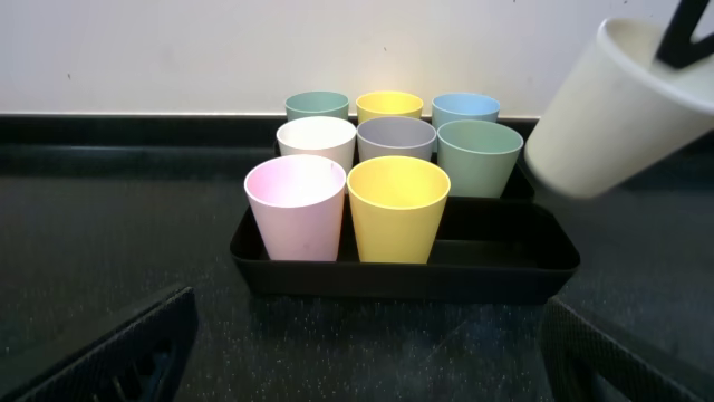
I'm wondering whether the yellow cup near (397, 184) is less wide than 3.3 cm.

no

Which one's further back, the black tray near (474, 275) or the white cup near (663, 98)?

the black tray

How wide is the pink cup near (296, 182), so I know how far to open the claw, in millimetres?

approximately 65 mm

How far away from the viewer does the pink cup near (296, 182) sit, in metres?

approximately 0.305 m

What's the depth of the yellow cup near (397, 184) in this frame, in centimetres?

approximately 30.8 cm

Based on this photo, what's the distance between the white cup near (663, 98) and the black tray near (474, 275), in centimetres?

approximately 14.9 cm

